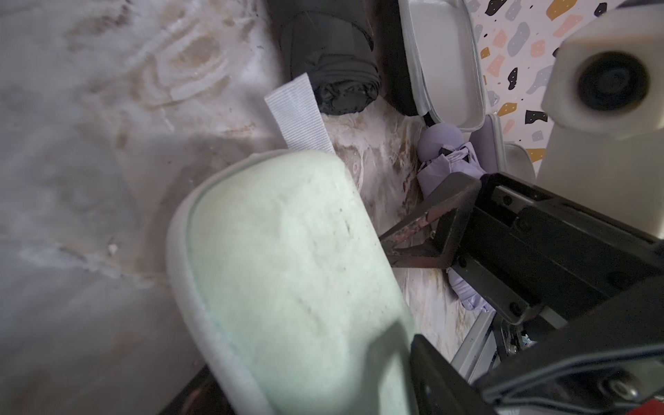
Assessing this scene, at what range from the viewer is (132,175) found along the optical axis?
0.084 m

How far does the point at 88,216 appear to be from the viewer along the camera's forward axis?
0.244ft

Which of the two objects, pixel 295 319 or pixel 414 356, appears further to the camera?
pixel 414 356

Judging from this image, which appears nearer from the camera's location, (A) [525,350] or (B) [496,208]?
(A) [525,350]

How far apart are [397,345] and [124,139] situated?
0.123 meters

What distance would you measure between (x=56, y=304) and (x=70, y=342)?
0.036 ft

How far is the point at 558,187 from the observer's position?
125 millimetres

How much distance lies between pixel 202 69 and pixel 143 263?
0.083 meters

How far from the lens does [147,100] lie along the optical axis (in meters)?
0.091

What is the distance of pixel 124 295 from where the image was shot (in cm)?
7.7

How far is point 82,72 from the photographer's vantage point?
8.0cm

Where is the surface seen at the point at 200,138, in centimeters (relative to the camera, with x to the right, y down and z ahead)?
(-5.6, -3.2, 10.2)

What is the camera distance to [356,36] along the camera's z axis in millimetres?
133

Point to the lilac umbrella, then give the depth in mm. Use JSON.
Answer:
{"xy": [457, 161], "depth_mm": 197}

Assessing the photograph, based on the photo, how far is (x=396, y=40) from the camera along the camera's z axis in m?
0.193

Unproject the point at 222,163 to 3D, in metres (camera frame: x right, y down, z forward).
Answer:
(-0.048, -0.022, 0.106)

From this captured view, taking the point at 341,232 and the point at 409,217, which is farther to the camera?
the point at 409,217
